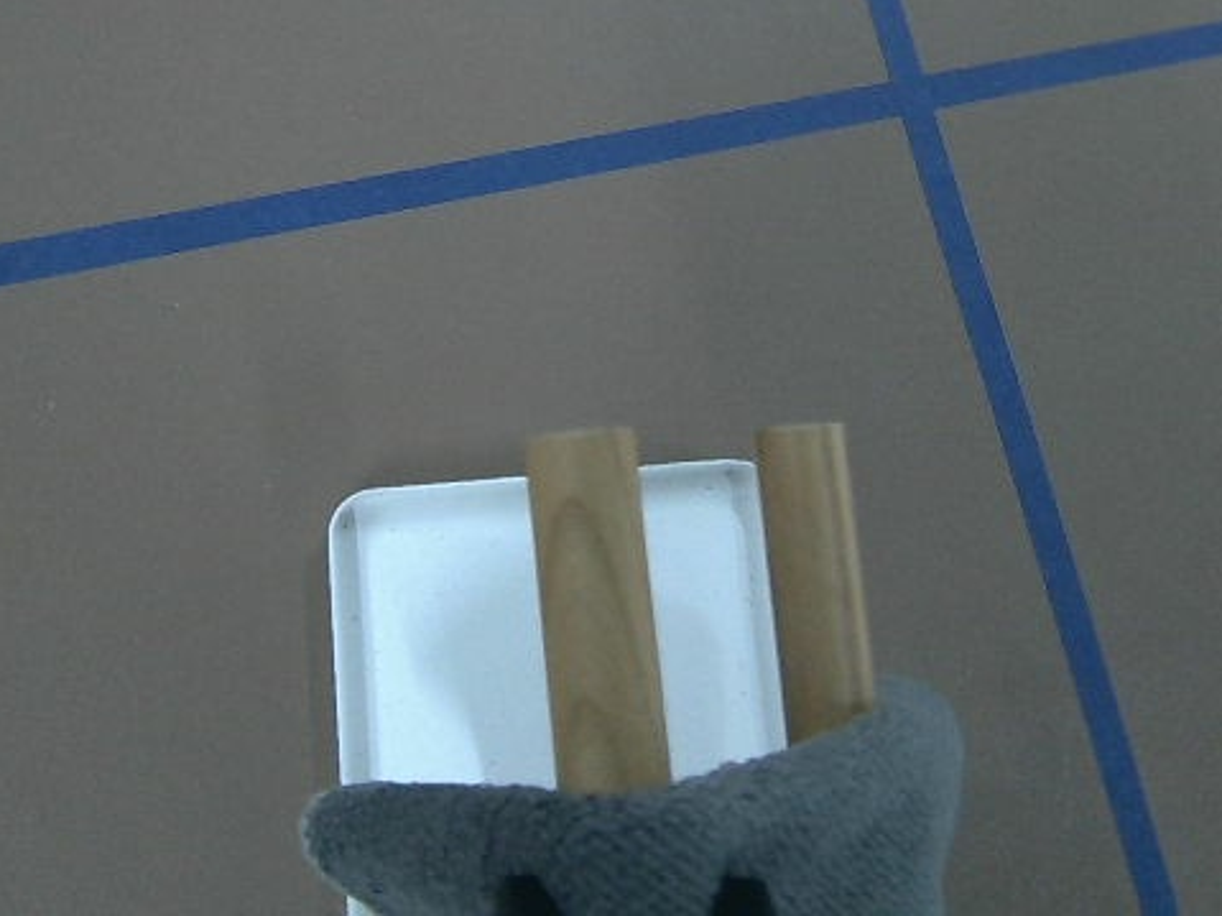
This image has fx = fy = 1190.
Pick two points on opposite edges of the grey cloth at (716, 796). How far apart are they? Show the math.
Real size ≈ 9.6 cm
Edges: (322, 796), (957, 796)
Size in the image = 957 - 322 = 635 px
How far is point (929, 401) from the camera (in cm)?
31.1
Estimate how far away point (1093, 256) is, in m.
0.328
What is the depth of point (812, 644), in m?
0.178
